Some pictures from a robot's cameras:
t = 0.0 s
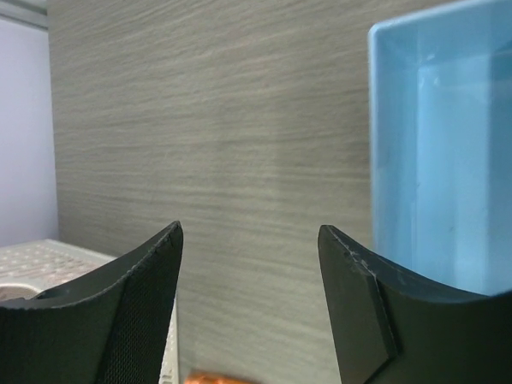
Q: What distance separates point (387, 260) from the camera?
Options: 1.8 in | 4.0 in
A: 4.0 in
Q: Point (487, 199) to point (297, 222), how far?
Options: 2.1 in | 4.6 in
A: 4.6 in
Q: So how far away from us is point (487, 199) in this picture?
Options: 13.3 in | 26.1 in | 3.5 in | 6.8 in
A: 6.8 in
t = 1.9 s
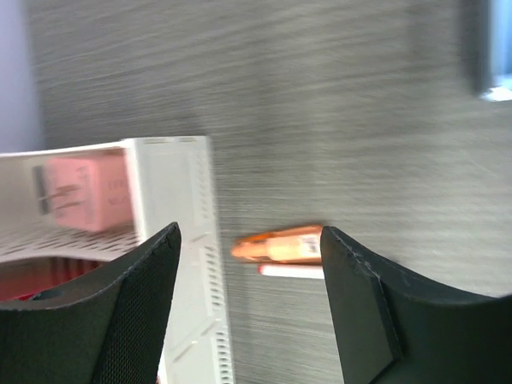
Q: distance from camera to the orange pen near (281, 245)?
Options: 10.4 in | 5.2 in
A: 10.4 in
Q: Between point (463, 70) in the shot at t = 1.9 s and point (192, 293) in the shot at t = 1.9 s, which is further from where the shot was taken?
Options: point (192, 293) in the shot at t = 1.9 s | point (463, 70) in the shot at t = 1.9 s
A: point (192, 293) in the shot at t = 1.9 s
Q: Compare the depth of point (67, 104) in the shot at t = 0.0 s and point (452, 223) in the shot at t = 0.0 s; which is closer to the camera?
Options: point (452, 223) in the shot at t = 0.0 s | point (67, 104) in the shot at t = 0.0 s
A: point (452, 223) in the shot at t = 0.0 s
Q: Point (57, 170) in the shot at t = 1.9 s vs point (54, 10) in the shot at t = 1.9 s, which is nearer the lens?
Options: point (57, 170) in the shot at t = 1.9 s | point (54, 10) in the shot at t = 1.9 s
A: point (57, 170) in the shot at t = 1.9 s
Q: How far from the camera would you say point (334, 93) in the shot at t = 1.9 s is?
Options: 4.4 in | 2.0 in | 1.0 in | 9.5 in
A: 9.5 in
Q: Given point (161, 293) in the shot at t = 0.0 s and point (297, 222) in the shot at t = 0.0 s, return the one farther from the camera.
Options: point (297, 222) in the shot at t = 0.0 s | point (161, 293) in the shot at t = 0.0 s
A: point (297, 222) in the shot at t = 0.0 s
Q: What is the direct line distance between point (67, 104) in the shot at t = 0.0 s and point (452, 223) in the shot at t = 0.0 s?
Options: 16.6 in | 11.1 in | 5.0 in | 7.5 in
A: 16.6 in
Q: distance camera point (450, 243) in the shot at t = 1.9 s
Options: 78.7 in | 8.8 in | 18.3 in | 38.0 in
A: 8.8 in
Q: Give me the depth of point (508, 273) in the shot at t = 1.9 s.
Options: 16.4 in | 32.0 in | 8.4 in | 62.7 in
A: 8.4 in
